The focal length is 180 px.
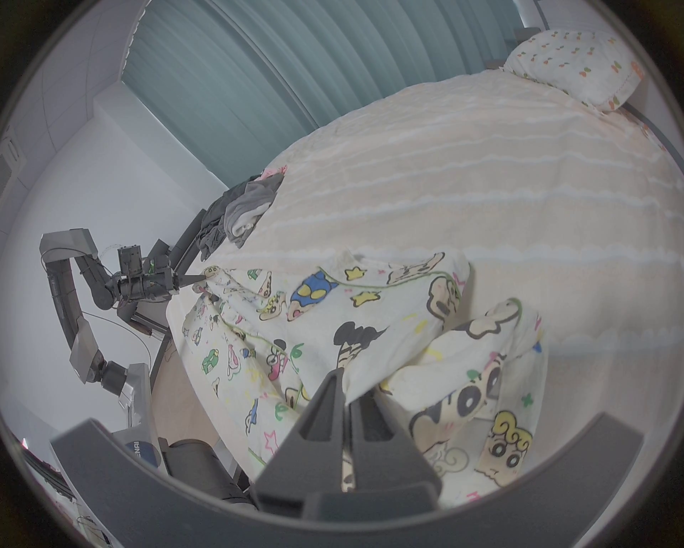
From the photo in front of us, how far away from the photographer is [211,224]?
714 mm

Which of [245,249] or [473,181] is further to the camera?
[245,249]

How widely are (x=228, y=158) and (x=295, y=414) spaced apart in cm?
251.5

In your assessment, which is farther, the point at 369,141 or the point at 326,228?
the point at 369,141

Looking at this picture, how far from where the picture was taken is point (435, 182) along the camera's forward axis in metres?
0.212

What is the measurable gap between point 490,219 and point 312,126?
1.670m

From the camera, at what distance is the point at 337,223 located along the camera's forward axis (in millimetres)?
267

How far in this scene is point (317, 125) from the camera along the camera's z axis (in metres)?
1.265

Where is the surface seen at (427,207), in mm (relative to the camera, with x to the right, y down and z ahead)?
(101, -79, 197)

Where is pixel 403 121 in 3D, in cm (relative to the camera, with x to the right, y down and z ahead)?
(16.6, -40.7, 39.1)

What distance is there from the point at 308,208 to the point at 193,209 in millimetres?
2540

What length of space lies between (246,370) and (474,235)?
0.933 ft

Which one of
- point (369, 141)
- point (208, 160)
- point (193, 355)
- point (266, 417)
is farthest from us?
point (208, 160)

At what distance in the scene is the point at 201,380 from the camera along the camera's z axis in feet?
0.842

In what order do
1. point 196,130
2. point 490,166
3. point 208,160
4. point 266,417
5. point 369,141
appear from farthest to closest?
point 208,160 > point 196,130 > point 369,141 > point 490,166 > point 266,417

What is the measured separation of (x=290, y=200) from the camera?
450 millimetres

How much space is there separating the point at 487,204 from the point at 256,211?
550mm

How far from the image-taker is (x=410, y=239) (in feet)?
0.613

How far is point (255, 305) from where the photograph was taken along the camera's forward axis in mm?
227

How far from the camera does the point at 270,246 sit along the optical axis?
0.345 meters

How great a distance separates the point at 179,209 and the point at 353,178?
2.617 m

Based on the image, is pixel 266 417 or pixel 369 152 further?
pixel 369 152

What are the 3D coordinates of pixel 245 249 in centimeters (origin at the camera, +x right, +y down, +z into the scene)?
(-24.8, -6.5, 44.1)
